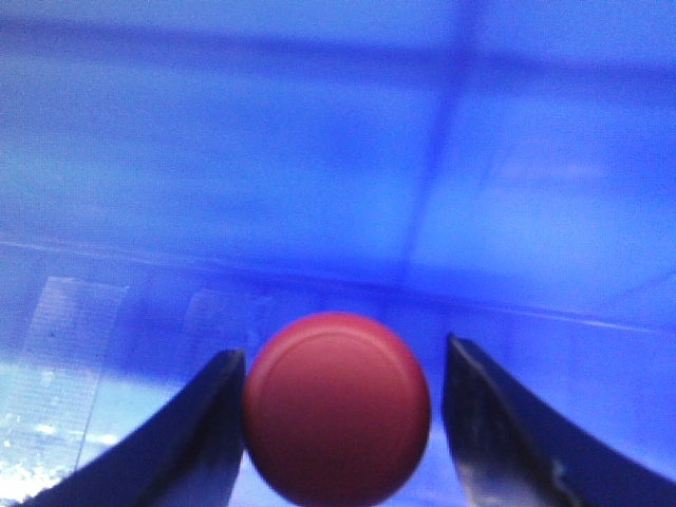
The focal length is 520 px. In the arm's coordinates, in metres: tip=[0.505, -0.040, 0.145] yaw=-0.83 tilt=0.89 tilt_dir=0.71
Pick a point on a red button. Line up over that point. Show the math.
Red button: pixel (336, 406)
Going straight down, the gripper lands at: (348, 384)
Gap right in the picture ≈ -0.003 m
Gap up in the picture ≈ -0.008 m
Picture right, in the arm's axes = (cos(yaw), sin(yaw)) = (cos(-0.83), sin(-0.83)) = (0.675, -0.738)
Picture up, in the arm's axes = (-sin(yaw), cos(yaw)) = (0.738, 0.675)
Move = gap right * picture right + gap up * picture up = -0.003 * (0.675, -0.738) + (-0.008) * (0.738, 0.675) = (-0.008, -0.003) m
New position = tip + move = (0.505, -0.040) + (-0.008, -0.003) = (0.497, -0.043) m
Length of the move = sqrt((-0.008)^2 + (-0.003)^2) = 0.009 m
Lined up to begin with (within 0.02 m)? 0.009 < 0.02, so yes
